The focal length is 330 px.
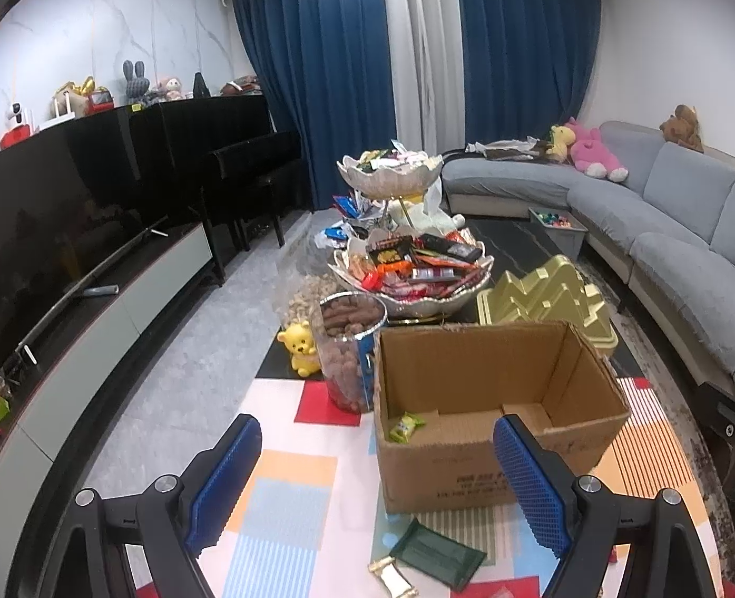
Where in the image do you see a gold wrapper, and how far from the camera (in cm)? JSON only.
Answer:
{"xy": [392, 580], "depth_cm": 23.2}

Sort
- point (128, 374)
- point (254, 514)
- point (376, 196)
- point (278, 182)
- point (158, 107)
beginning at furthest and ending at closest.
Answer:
point (278, 182) > point (158, 107) > point (128, 374) > point (376, 196) > point (254, 514)

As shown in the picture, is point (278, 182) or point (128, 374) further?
point (278, 182)

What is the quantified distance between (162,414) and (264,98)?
8.175 ft

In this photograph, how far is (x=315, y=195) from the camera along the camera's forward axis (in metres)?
2.618

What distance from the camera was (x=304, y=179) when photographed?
98.85 inches

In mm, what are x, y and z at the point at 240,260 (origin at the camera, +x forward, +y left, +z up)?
(1999, 827, 260)

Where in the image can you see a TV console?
[90, 330]

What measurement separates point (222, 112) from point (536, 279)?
221.4 centimetres

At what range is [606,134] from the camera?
1.813m

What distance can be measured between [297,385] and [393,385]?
0.182 m

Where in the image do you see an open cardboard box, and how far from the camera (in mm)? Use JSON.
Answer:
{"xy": [487, 478], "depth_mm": 244}

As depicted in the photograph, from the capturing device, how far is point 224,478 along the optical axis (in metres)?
0.076

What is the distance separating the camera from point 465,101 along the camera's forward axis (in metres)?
2.130

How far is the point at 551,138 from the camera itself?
2.015 m

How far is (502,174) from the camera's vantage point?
1.663 meters

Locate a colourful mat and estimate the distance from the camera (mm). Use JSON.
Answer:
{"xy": [285, 499], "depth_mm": 329}

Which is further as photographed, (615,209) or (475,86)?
(475,86)

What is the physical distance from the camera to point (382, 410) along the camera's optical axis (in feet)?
0.889

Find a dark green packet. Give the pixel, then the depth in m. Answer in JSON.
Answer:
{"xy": [437, 554], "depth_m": 0.248}

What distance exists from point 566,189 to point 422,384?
1.790 metres

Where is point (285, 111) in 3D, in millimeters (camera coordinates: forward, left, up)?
(2312, 683, 1572)
